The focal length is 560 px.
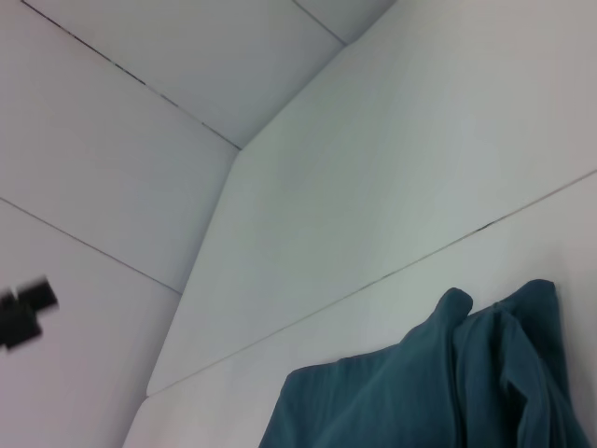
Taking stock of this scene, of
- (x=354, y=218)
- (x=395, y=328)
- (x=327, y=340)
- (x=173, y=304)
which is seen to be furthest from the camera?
(x=173, y=304)

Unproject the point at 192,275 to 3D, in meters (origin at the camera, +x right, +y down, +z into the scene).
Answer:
(-0.212, 0.095, 1.073)

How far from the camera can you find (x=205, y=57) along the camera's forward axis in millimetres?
1105

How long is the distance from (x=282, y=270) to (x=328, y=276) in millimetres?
128

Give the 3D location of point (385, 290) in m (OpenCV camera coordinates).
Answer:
(0.074, 0.059, 0.510)

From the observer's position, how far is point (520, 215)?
0.418m

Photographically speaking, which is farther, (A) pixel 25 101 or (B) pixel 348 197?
(A) pixel 25 101

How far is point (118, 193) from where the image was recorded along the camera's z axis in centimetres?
107.4

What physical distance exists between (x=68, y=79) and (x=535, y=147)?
0.915 metres

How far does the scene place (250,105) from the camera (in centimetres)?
118.8

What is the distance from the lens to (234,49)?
42.77 inches

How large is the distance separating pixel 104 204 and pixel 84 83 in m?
0.244

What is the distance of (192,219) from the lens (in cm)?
116.2

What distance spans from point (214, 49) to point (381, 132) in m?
0.515

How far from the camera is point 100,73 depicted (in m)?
1.121

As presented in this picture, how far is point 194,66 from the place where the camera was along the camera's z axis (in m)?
1.123

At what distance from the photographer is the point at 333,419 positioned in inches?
18.23

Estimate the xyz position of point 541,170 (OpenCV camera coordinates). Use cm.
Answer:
(17.8, -4.2, 42.8)

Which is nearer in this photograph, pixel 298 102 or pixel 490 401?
pixel 490 401

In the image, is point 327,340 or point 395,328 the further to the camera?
point 327,340

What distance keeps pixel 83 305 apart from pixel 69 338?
0.199 feet

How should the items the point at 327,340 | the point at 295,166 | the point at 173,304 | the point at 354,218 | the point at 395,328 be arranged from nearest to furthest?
the point at 395,328 < the point at 327,340 < the point at 354,218 < the point at 295,166 < the point at 173,304

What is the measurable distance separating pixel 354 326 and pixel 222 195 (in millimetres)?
755
